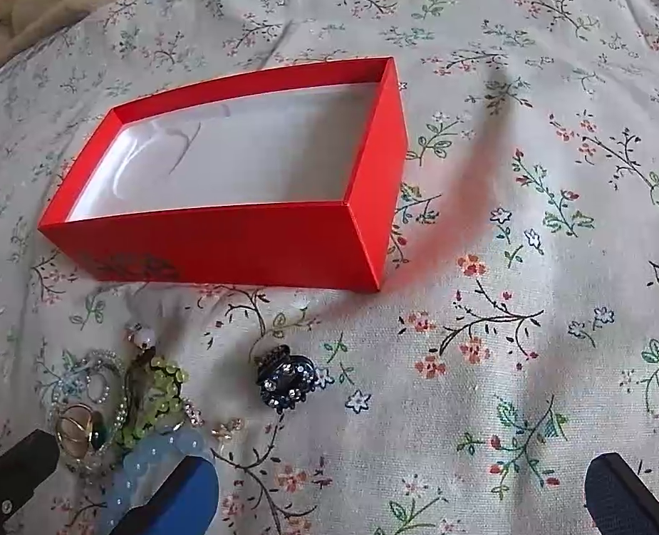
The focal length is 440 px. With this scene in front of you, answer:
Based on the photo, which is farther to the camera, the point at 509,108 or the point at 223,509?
the point at 509,108

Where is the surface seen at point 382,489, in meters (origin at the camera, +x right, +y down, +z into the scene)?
(0.017, 0.080, 0.145)

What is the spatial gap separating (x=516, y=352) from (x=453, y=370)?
0.090 feet

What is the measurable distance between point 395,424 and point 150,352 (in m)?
0.122

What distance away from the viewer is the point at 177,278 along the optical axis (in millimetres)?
216

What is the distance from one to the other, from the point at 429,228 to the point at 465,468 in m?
0.110

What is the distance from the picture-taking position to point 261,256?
0.586ft

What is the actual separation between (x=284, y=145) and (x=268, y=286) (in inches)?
2.55

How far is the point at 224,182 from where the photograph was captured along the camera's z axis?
0.651ft

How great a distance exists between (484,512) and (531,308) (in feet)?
0.283

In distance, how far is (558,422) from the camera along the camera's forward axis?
5.55 inches

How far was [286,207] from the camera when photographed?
14.7 centimetres

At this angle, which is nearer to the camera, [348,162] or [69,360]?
[348,162]

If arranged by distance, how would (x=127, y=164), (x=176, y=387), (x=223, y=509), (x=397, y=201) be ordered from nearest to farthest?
(x=223, y=509) < (x=176, y=387) < (x=397, y=201) < (x=127, y=164)

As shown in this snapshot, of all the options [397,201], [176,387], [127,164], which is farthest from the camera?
[127,164]

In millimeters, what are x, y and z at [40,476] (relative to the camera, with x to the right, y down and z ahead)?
(-113, 71, 126)

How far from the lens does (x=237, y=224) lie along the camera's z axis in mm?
162

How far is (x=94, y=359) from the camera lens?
0.215 metres

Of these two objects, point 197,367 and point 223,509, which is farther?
point 197,367

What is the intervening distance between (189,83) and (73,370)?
0.265m

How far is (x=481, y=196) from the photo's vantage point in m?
0.196

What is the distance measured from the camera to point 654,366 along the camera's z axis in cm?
14.0

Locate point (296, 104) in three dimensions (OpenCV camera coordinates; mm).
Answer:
(-19, -81, 209)
